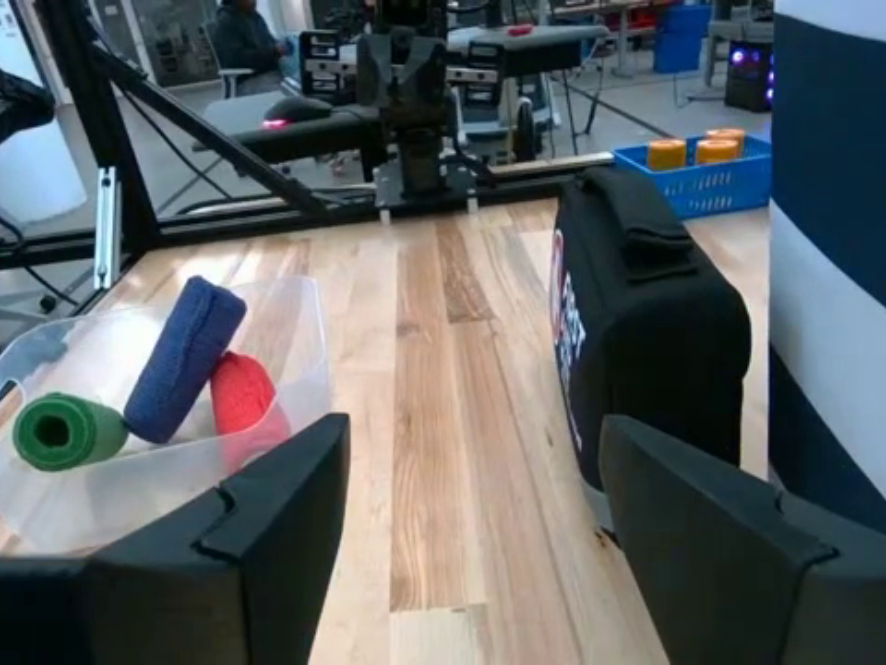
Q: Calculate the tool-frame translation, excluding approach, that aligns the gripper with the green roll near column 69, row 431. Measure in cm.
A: It's 19 centimeters to the left and 9 centimeters down.
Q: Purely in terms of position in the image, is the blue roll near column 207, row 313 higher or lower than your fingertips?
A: In the image, the blue roll near column 207, row 313 appears higher than the fingertips.
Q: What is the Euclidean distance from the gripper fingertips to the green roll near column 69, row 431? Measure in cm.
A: My estimate: 26 centimeters.
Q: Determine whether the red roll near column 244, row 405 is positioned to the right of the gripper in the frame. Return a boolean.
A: False
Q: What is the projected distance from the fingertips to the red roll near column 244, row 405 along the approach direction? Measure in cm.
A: Roughly 22 centimeters ahead of the tips.
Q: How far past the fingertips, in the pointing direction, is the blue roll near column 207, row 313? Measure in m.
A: The blue roll near column 207, row 313 is 0.26 meters ahead.
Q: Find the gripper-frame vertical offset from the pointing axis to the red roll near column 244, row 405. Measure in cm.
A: The gripper's vertical error to the red roll near column 244, row 405, expressed in its own frame, is 11 centimeters down.
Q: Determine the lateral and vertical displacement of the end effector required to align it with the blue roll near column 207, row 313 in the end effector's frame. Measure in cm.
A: To line the gripper up with the blue roll near column 207, row 313 in its own frame, it should move 14 centimeters to the left and 6 centimeters down.
